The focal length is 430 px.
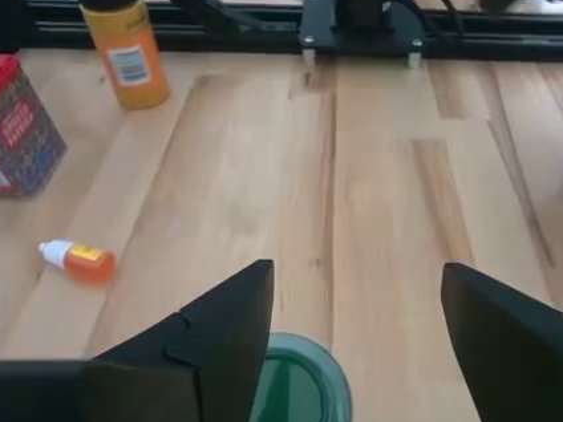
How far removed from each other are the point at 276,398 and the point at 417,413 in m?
0.12

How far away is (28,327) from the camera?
0.27 metres

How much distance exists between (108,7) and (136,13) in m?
0.02

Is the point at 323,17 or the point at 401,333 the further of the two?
the point at 323,17

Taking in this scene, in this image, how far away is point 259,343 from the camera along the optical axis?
93mm

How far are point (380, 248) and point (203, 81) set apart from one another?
249 mm

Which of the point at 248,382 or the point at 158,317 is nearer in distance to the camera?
the point at 248,382

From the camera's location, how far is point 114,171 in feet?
1.14

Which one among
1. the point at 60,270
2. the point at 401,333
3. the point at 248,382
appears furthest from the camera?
the point at 60,270

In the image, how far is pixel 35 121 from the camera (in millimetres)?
331

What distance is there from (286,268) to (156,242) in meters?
0.09

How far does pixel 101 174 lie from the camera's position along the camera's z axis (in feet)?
1.13

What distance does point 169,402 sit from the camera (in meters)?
0.06

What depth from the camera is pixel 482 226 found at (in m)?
0.29

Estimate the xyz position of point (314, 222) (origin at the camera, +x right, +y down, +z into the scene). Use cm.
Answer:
(2.4, 0.8, 30.2)

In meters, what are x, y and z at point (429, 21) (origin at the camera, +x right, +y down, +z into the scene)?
(0.152, -0.194, 0.423)

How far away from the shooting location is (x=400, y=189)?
1.038 ft

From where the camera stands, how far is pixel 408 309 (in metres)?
0.25

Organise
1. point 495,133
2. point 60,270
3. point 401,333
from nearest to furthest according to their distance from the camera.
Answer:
1. point 401,333
2. point 60,270
3. point 495,133

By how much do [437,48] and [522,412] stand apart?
1.398ft

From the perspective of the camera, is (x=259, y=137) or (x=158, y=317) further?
(x=259, y=137)

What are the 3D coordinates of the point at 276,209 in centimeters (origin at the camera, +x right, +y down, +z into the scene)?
(-0.2, -0.2, 31.1)

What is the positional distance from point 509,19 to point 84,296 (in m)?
0.48
